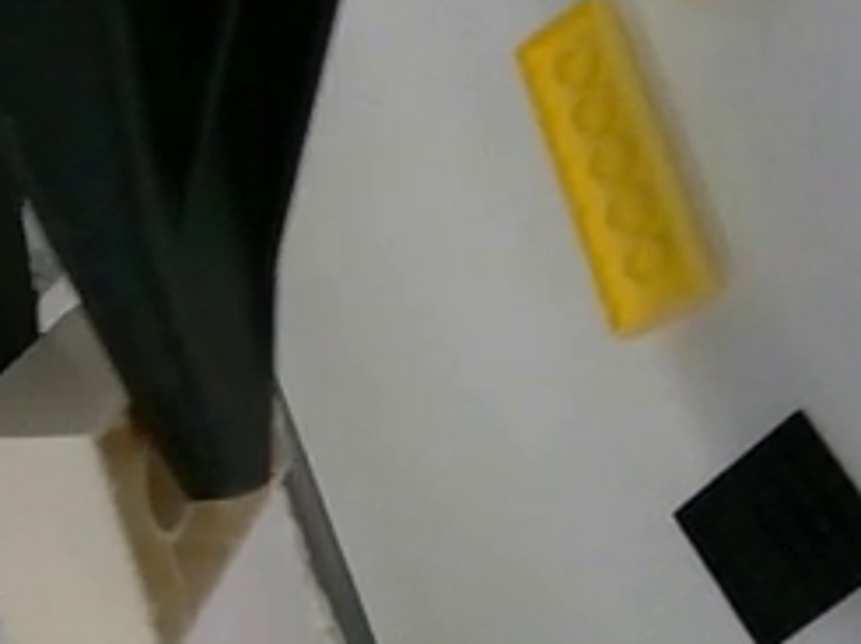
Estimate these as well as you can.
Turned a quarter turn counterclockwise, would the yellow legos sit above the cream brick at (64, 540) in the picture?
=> yes
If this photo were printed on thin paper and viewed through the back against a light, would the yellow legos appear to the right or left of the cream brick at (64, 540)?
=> left
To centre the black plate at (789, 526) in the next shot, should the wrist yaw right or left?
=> right
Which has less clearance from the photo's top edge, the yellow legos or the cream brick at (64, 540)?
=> the yellow legos
